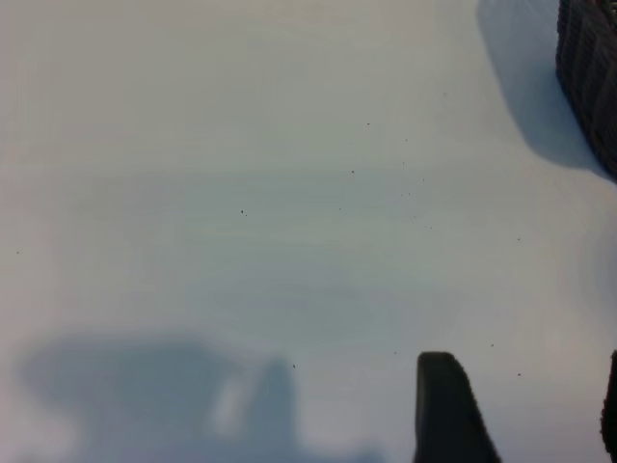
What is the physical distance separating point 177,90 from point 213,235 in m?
0.137

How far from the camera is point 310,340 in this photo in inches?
12.25

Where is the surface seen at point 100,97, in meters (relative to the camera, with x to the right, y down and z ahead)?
(-0.169, -0.096, 0.397)

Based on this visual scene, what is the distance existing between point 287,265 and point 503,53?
10.92 inches

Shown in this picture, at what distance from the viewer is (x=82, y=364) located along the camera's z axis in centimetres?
30.3

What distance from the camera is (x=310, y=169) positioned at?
1.220ft

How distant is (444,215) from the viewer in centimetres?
35.6

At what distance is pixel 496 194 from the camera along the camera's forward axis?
36.6cm

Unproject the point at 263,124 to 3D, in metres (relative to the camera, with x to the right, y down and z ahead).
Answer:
(-0.040, -0.073, 0.390)

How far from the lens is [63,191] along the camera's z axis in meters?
0.357

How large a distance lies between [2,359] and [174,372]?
103 mm

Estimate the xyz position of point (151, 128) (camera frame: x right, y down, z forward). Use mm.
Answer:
(-125, -69, 385)

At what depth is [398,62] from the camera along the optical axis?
430 millimetres

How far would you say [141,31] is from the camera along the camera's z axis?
436 mm

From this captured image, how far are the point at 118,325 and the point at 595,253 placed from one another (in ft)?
1.056

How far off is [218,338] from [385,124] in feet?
0.676

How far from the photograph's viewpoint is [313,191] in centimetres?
36.3

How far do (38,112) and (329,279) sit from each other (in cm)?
26.0
